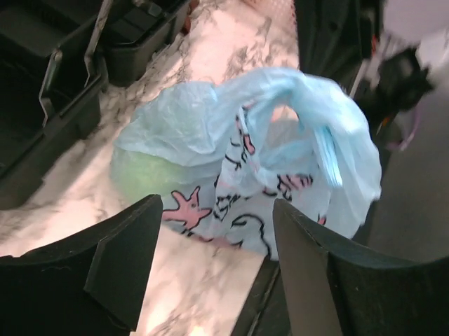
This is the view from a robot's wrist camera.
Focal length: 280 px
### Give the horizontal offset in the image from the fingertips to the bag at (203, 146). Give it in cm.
It comes to 1.5 centimeters left.

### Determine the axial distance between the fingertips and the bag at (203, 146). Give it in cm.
10.8 centimeters forward.

